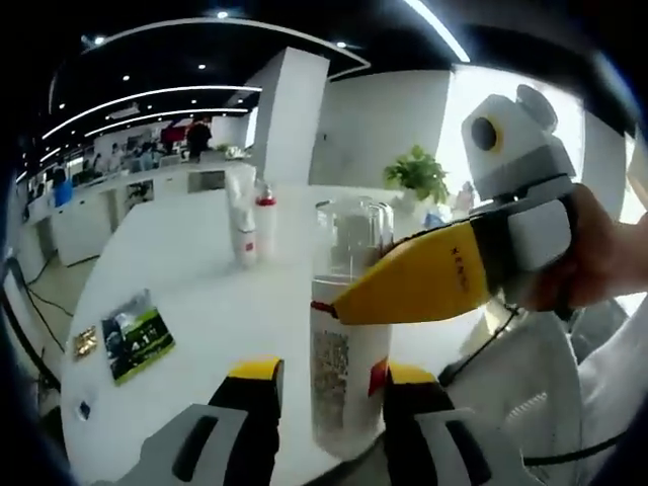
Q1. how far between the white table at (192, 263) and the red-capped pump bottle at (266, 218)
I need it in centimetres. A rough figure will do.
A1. Straight line: 19 centimeters.

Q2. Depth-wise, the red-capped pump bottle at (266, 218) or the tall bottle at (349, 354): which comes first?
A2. That would be the tall bottle.

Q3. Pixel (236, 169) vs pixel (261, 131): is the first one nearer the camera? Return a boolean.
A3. True

